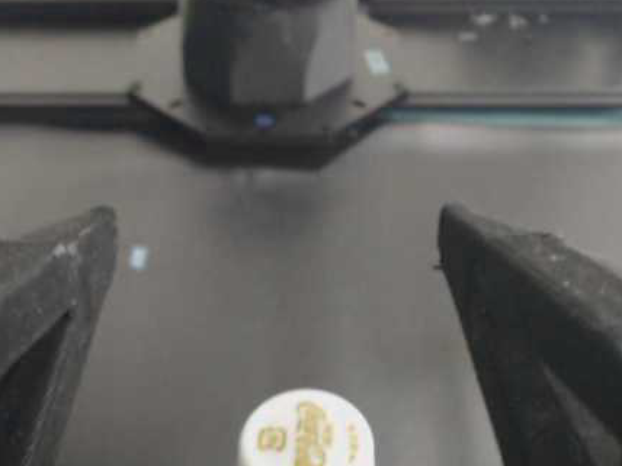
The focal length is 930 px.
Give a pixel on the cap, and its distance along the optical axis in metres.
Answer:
[305, 444], 0.177 metres

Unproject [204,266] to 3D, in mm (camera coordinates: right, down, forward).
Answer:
(-57, 18, 493)

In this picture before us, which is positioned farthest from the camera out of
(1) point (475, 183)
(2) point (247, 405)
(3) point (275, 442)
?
(1) point (475, 183)

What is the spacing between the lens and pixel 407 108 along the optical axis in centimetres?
62.4

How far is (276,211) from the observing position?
53.8cm

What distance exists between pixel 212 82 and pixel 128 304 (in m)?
0.178

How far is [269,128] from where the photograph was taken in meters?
0.572

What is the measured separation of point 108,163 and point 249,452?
1.375ft

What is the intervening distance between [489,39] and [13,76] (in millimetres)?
361

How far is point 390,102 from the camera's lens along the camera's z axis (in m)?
0.607

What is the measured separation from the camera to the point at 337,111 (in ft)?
1.939

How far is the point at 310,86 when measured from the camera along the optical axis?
58.3cm

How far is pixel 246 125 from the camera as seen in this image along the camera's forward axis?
57.2cm

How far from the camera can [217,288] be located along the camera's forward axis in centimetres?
47.8

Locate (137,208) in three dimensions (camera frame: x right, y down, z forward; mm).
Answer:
(-101, -14, 534)

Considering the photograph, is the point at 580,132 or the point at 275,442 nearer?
the point at 275,442

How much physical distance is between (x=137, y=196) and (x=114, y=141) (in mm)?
67

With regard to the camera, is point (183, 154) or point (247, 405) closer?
point (247, 405)
